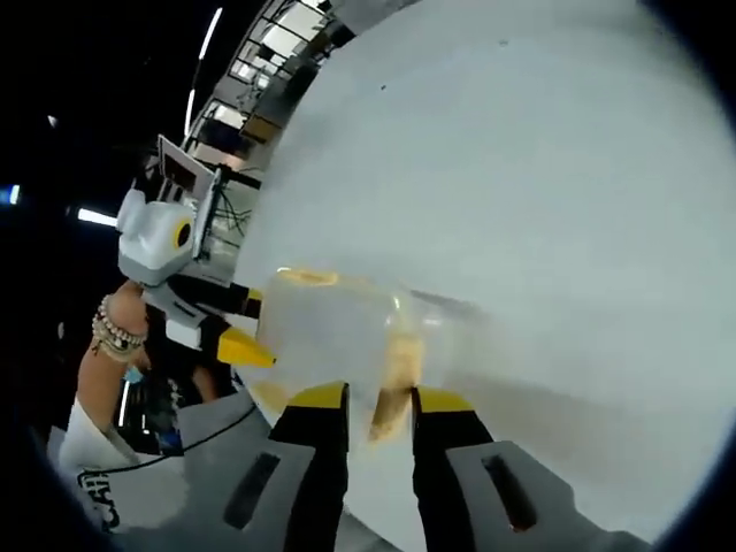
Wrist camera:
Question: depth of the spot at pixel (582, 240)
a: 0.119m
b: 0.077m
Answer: a: 0.119m

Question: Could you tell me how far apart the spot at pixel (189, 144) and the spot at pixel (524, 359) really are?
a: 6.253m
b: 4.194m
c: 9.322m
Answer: a: 6.253m

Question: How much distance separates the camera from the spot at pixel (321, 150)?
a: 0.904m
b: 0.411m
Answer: b: 0.411m

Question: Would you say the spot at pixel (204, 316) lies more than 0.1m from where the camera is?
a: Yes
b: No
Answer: a: Yes

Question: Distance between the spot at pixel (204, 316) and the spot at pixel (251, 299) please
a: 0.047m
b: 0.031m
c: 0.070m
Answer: c: 0.070m

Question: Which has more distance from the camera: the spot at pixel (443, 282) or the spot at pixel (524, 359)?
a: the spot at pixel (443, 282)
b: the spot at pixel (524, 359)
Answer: a: the spot at pixel (443, 282)

